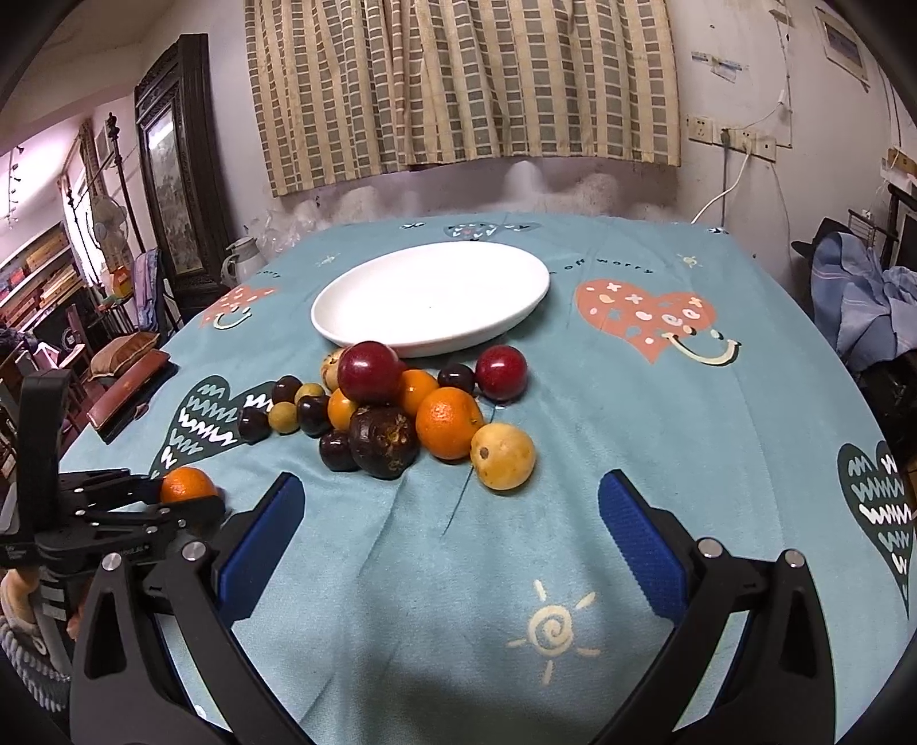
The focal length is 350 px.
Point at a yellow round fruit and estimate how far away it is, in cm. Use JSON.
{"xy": [501, 449], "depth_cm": 18.6}
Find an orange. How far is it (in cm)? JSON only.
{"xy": [450, 417], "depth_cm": 20.4}
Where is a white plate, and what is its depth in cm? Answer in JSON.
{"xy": [434, 298], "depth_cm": 39.0}
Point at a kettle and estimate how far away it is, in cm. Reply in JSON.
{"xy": [243, 262], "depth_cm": 93.4}
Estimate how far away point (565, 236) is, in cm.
49.1
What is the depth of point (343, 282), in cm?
41.6
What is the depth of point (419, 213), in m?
1.155
